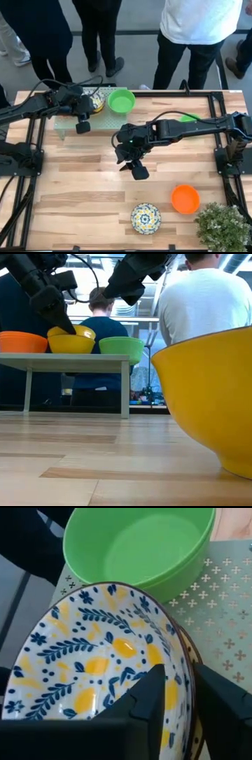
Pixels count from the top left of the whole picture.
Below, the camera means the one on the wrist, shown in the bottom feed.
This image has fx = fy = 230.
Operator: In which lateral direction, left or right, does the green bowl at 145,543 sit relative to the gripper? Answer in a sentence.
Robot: From the hand's current position, the green bowl at 145,543 is to the left.
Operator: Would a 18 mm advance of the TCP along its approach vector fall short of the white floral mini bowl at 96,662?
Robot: yep
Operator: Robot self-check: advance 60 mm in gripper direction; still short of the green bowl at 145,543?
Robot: yep
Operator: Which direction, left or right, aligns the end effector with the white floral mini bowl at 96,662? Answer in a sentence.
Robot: The white floral mini bowl at 96,662 lies to the gripper's left.
